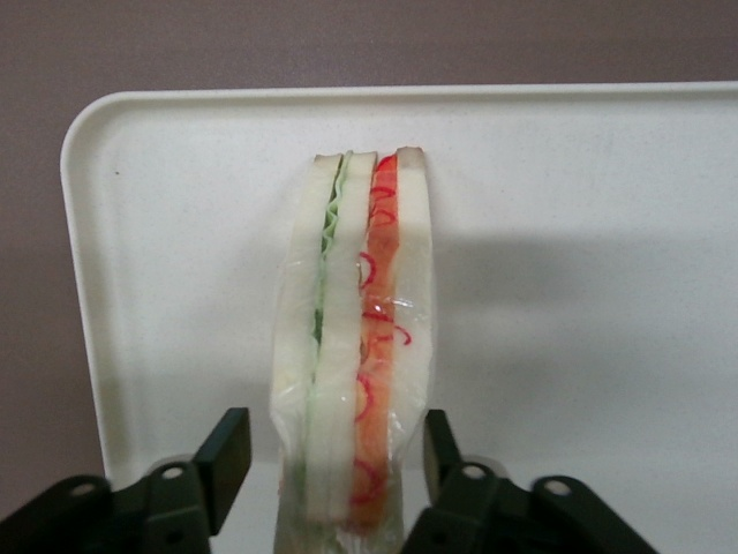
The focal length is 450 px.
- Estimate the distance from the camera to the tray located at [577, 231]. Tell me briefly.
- Somewhere near 19.6cm.
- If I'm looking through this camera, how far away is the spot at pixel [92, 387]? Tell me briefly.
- Somewhere near 21.1cm.
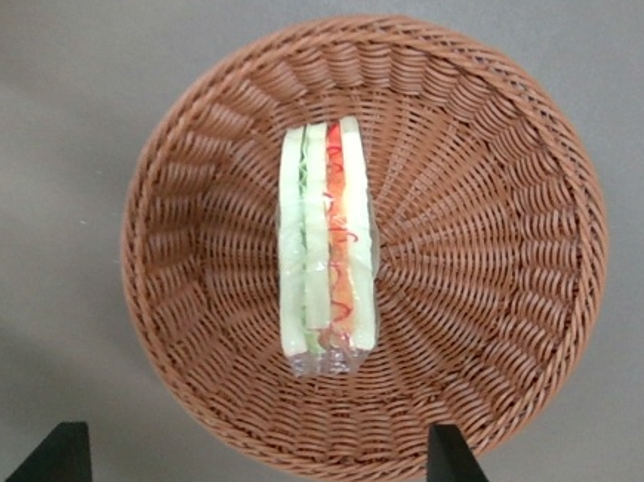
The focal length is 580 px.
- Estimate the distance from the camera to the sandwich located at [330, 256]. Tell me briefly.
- Somewhere near 30.0cm.
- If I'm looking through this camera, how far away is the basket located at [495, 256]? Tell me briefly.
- Somewhere near 38.4cm.
